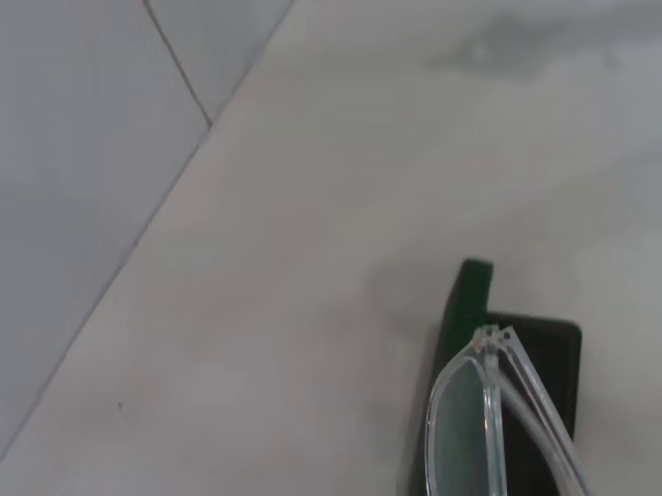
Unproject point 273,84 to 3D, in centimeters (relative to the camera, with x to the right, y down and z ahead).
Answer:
(-4.8, -16.0, 60.3)

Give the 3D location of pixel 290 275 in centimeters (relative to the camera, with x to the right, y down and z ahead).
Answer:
(-2.5, 1.8, 46.7)

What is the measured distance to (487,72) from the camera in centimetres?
53.8

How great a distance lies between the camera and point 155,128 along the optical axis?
0.522 m

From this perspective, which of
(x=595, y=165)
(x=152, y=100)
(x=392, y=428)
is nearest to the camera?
(x=392, y=428)

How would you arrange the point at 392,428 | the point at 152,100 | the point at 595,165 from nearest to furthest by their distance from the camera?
the point at 392,428 → the point at 595,165 → the point at 152,100

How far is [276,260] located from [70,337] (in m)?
0.165

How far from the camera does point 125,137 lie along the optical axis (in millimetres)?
493

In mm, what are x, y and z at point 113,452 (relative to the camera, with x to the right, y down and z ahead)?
(-140, 134, 423)

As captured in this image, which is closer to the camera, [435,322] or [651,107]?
[435,322]

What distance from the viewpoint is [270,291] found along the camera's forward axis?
463mm

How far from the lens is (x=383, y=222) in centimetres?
47.2

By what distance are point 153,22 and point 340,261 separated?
242mm

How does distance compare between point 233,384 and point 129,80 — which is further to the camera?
point 129,80

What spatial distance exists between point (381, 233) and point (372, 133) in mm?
106

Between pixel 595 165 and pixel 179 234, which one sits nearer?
pixel 595 165

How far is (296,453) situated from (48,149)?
0.261 m

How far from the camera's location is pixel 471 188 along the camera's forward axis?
470 millimetres

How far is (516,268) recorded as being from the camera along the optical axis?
16.55 inches

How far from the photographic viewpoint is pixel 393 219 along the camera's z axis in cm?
47.2

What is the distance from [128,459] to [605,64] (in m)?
0.464

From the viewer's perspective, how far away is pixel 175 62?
531mm

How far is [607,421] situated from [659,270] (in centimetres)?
10.6
